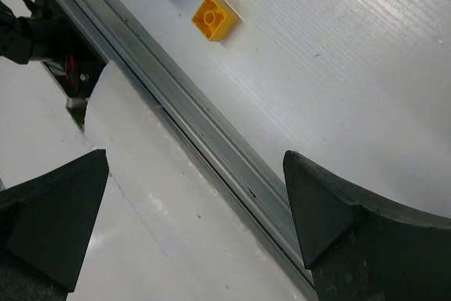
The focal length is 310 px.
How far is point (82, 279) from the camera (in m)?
0.575
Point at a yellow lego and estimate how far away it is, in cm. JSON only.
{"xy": [214, 18], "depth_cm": 29.4}
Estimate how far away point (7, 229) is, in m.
0.075
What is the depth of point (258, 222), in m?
0.333
